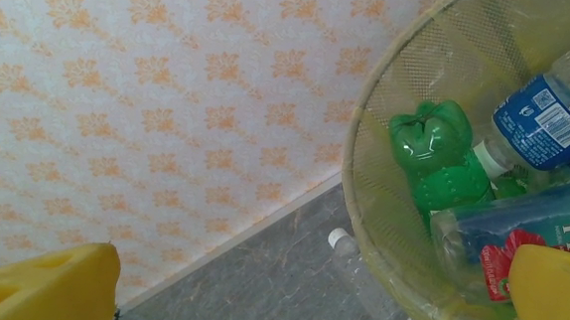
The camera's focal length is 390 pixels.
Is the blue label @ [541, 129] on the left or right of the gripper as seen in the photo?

Right

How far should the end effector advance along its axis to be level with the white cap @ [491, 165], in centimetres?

19.6 cm

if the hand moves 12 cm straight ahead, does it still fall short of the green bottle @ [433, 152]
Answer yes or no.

Yes

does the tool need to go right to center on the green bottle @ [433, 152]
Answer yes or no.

Yes

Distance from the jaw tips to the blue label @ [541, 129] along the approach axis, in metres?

0.173 m

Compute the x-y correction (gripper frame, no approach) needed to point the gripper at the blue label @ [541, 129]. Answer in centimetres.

Right 16.0 cm; down 5.5 cm

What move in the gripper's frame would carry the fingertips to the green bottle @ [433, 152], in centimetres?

Right 8.5 cm; down 7.3 cm; forward 17.2 cm

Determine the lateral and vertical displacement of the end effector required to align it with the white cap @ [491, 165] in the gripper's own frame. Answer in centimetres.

Right 14.2 cm; down 10.0 cm

